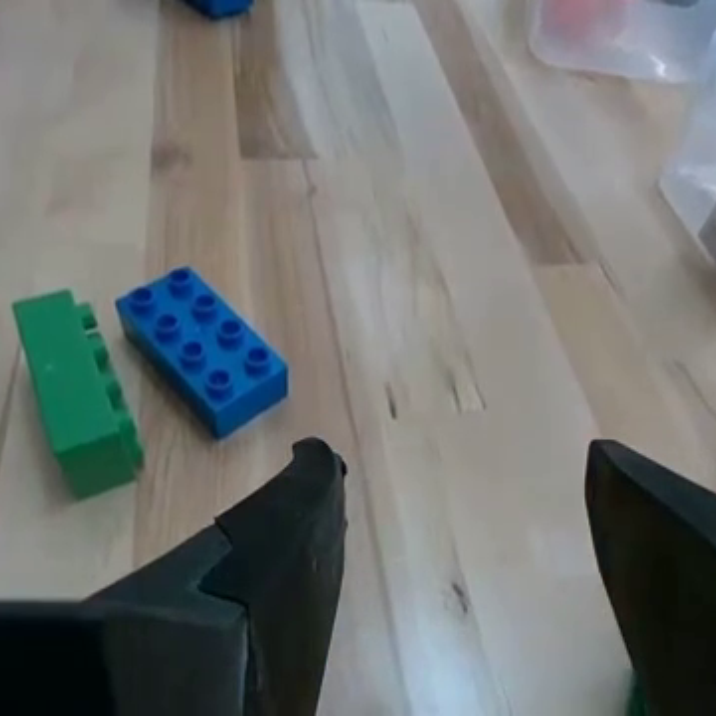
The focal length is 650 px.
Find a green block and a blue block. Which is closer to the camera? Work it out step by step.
Green block: at (76, 390), depth: about 20.2 cm
Blue block: at (201, 349), depth: about 23.0 cm
Depths: 20.2 < 23.0
Closer: green block
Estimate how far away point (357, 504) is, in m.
0.225
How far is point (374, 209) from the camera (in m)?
0.322
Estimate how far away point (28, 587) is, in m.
0.193
